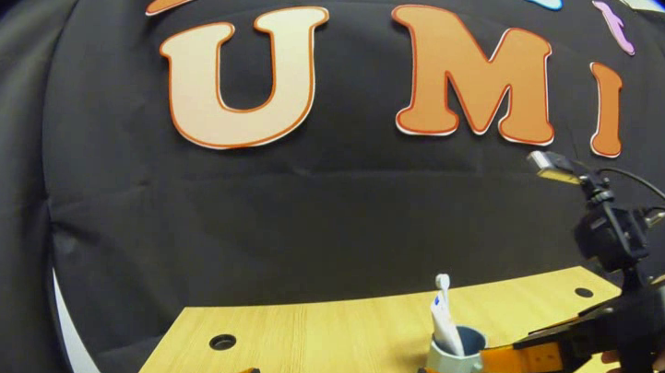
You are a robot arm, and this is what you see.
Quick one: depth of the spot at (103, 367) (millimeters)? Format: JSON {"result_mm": 488}
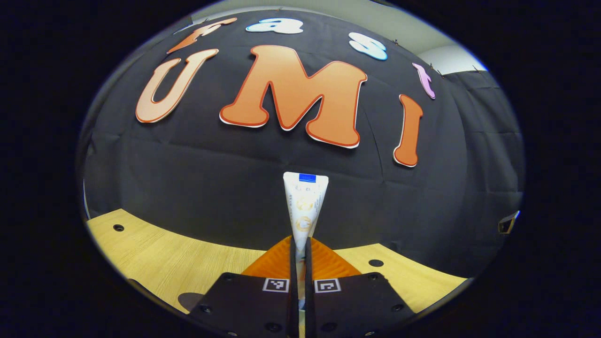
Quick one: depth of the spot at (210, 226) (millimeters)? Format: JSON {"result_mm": 384}
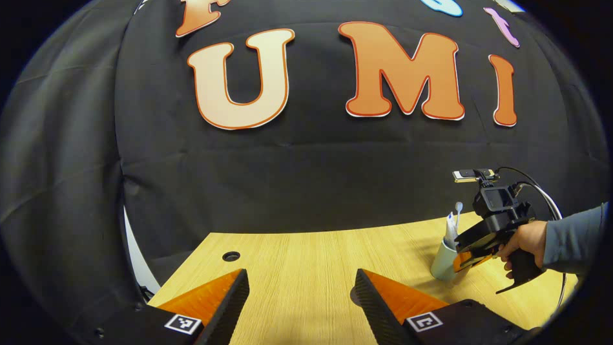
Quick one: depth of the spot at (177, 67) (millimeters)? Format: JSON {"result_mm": 567}
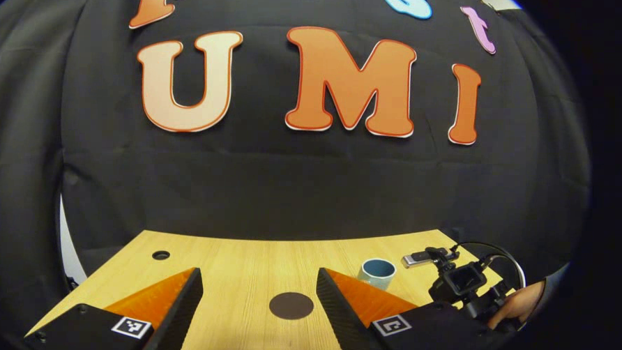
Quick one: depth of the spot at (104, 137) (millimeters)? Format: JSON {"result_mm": 537}
